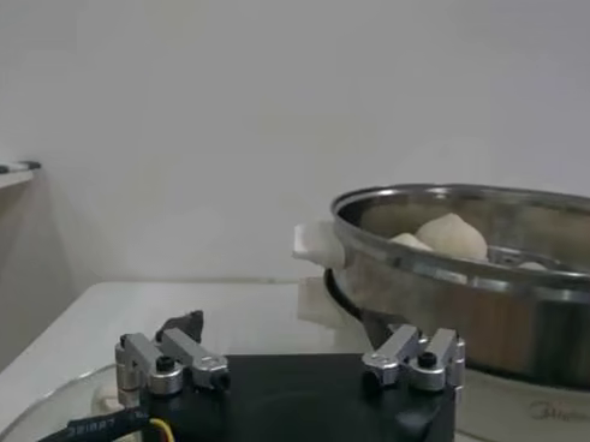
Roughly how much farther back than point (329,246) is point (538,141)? 354 mm
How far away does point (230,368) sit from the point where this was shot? 172 mm
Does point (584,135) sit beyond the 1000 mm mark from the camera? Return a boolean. false
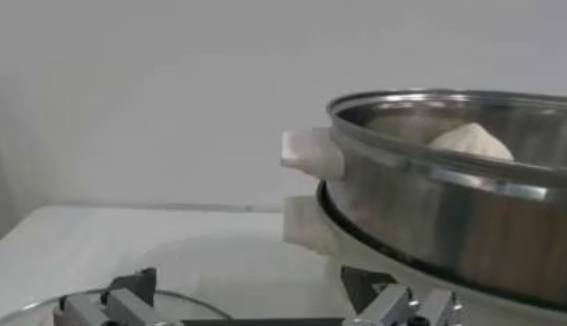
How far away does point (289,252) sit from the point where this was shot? 604 mm
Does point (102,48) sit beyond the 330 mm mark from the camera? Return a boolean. true
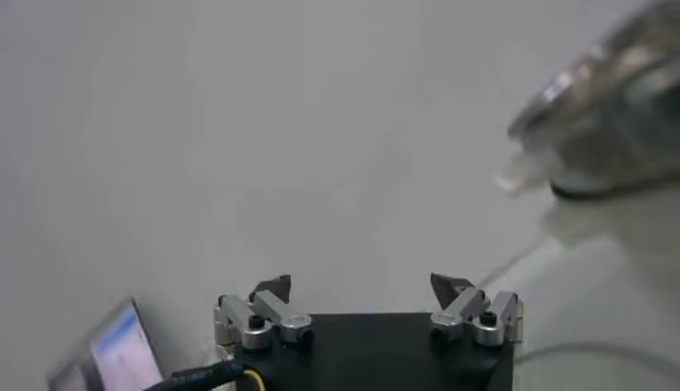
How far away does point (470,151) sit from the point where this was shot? 630 mm
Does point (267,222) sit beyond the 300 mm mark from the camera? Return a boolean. true
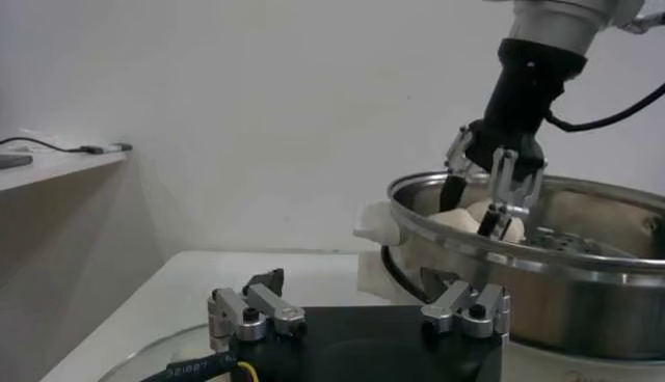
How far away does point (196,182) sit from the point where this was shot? 692 mm
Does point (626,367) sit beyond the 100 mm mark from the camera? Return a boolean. true
